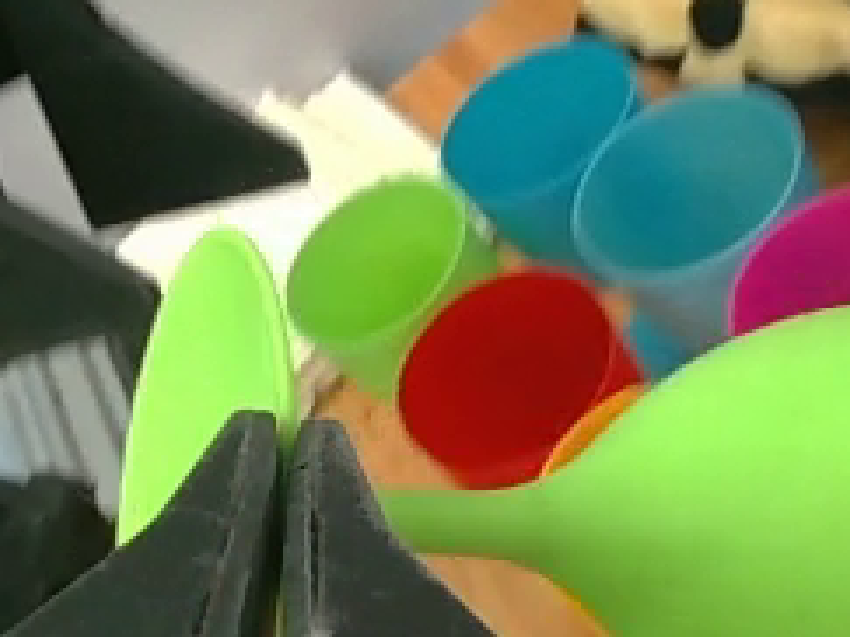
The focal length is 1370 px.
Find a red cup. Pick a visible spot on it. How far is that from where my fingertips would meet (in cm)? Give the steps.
Where the fingertips would meet: at (287, 450), depth ≈ 14.9 cm
Red cup: at (522, 351), depth ≈ 51.3 cm
Forward = object depth - fingertip depth = 51.3 - 14.9 = 36.4 cm
Right of the fingertips ≈ 7.3 cm
Down from the fingertips ≈ 1.1 cm
Total distance = sqrt(forward^2 + right^2 + down^2) = sqrt(36.4^2 + 7.3^2 + 1.1^2) = 37.1 cm
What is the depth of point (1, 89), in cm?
39.2
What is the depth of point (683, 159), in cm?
51.3
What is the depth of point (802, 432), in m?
0.192
